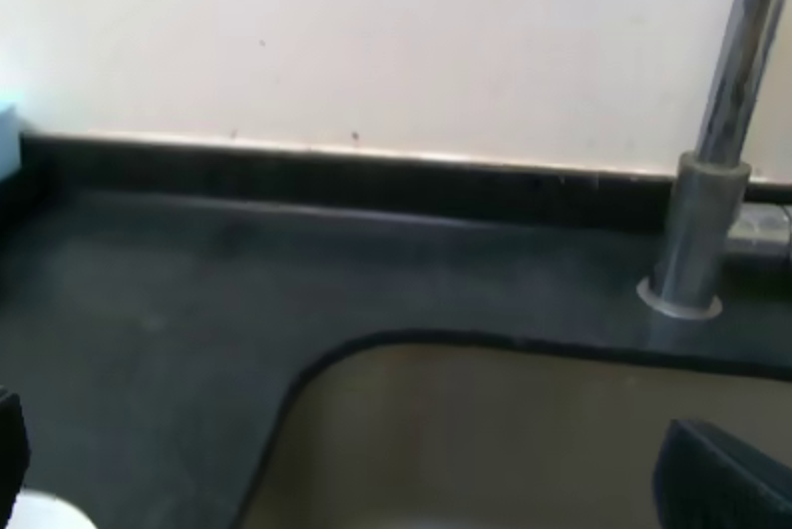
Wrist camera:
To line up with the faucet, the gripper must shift right.
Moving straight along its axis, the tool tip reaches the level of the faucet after 25.4 centimeters.
